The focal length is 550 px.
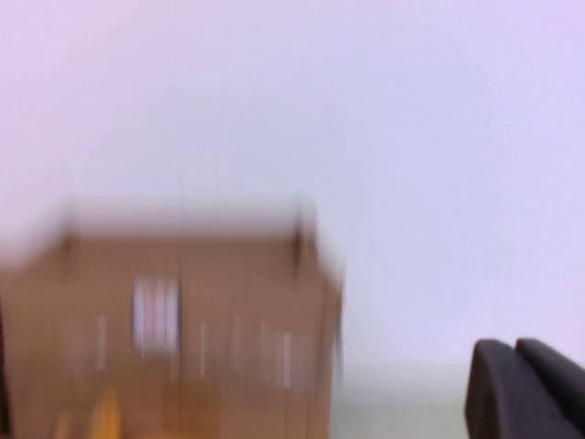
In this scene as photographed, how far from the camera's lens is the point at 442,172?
651mm

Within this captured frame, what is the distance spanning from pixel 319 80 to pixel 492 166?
0.742 ft

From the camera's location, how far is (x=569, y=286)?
0.694 metres

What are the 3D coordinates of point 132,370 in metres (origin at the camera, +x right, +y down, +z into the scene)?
(-0.137, 0.119, 0.480)

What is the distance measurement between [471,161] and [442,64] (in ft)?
0.380

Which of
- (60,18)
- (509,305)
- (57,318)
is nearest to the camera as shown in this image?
(57,318)

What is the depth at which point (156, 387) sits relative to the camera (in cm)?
48.7

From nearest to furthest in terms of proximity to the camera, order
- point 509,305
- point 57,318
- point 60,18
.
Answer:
point 57,318
point 60,18
point 509,305

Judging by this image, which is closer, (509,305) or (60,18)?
(60,18)

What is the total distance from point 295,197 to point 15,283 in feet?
1.031

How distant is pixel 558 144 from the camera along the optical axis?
647 millimetres

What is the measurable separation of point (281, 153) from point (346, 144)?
2.96 inches

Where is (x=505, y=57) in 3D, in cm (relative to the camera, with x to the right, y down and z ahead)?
(23.7, -19.3, 61.6)

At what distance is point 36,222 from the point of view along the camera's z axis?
25.49 inches

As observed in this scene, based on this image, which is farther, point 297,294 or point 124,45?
point 124,45

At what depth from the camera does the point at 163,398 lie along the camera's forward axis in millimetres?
491

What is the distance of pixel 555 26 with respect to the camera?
60.8cm

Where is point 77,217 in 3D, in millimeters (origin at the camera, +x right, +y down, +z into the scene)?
(-243, -17, 634)

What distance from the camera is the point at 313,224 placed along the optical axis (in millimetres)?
657

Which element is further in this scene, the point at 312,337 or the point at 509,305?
the point at 509,305

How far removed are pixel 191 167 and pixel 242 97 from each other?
0.327 feet

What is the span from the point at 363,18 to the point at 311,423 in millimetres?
417

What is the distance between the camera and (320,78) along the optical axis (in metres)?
0.614
